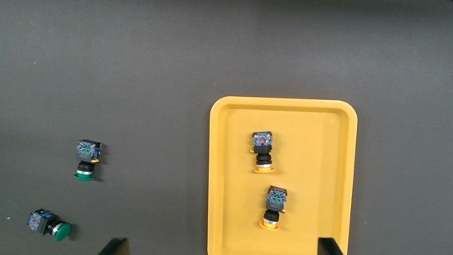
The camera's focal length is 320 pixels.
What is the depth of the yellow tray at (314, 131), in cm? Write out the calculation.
Physical size ≈ 26.3 cm
Opposite edges: (209, 183), (351, 189)
Size in the image = sqrt((351 - 209)^2 + (189 - 183)^2) = 142 px
Depth = focal length * physical size / size in the image = 320 * 26.3 / 142 = 59.3 cm
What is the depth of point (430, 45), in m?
0.568
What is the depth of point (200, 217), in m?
0.646
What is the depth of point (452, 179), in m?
0.587
